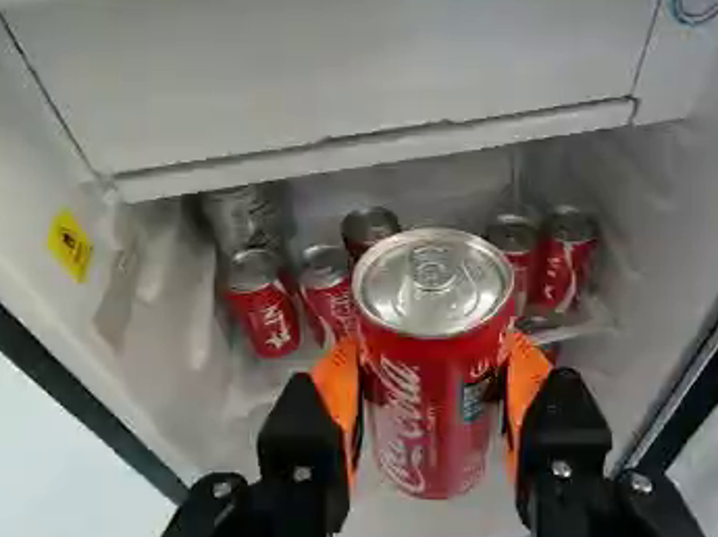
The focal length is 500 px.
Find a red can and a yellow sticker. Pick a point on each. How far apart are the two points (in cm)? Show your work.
Red can: pixel (431, 377), depth ≈ 16.0 cm
Yellow sticker: pixel (71, 244), depth ≈ 25.4 cm
Difference in the image plane ≈ 19.2 cm
Depth difference = 25.4 − 16.0 = 9.4 cm
Straight-line distance = √(difference in the image plane² + depth difference²) = √(19.2² + 9.4²) = 21.4 cm
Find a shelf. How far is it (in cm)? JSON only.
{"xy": [585, 319], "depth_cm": 52.3}
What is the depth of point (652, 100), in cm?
33.6
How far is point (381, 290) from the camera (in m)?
0.162
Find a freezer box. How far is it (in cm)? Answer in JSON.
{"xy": [352, 82], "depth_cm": 26.8}
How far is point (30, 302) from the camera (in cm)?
21.9
